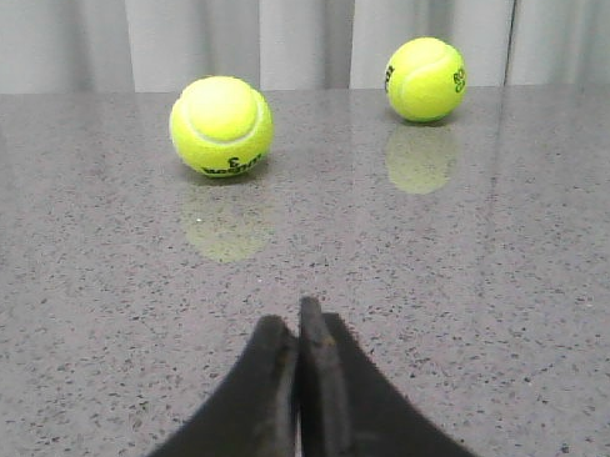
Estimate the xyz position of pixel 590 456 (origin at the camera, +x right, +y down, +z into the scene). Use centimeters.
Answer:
(9.0, 7.2, 19.9)

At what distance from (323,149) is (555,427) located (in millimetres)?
311

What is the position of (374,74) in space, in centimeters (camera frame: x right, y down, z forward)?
(7.4, -16.5, 65.2)

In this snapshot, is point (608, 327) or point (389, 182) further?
point (389, 182)

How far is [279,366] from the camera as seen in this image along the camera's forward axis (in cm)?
9.9

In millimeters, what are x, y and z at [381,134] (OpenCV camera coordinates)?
(64, -79, 512)

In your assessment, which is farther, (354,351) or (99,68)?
(99,68)

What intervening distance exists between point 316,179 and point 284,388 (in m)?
0.336

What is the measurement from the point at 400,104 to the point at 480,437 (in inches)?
14.12

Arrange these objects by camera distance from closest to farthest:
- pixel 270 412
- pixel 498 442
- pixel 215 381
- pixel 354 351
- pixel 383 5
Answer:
pixel 270 412 → pixel 354 351 → pixel 498 442 → pixel 215 381 → pixel 383 5

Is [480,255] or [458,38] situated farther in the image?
[458,38]

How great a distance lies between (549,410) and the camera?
8.57 inches

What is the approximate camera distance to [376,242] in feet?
1.101

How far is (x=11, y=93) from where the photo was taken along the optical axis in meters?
0.687

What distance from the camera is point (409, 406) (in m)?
0.085

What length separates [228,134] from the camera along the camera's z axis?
397mm

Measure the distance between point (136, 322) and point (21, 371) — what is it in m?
0.049

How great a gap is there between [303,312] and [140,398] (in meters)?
0.131

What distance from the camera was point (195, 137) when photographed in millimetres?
398

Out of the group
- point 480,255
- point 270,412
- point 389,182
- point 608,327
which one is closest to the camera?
point 270,412

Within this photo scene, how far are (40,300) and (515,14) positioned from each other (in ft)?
1.751

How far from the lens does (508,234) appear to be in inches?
13.40

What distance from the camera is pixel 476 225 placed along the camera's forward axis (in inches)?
13.83
